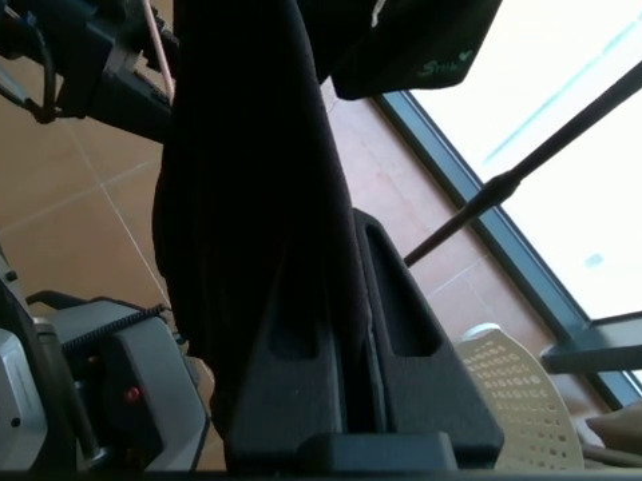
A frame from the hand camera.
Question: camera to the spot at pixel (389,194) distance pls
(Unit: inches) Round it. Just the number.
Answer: 60

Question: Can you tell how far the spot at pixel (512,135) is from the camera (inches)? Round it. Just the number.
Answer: 57

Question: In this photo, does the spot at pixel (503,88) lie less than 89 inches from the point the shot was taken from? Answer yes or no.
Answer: yes

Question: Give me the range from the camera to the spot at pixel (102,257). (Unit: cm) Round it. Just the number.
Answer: 119

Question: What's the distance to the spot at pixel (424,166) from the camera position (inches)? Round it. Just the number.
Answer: 62

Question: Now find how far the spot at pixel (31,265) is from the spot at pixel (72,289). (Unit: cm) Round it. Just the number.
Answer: 13

